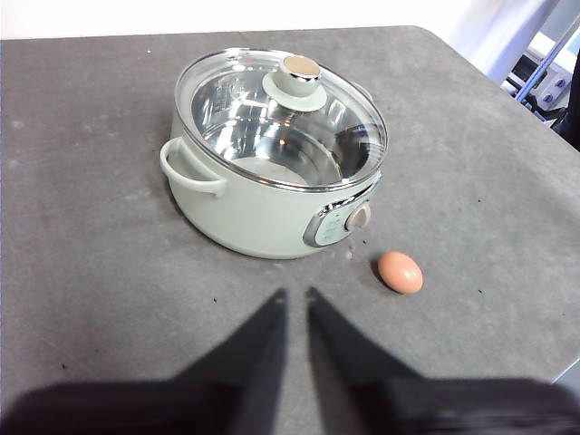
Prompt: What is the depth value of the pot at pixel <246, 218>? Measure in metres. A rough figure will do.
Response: approximately 0.41 metres

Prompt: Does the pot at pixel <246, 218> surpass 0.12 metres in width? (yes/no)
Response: yes

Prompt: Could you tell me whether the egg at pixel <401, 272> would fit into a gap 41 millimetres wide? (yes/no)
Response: no

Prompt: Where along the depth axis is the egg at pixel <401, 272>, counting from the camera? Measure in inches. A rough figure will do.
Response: approximately 19 inches

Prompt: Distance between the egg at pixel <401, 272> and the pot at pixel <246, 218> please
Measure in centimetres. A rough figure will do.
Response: approximately 20 centimetres

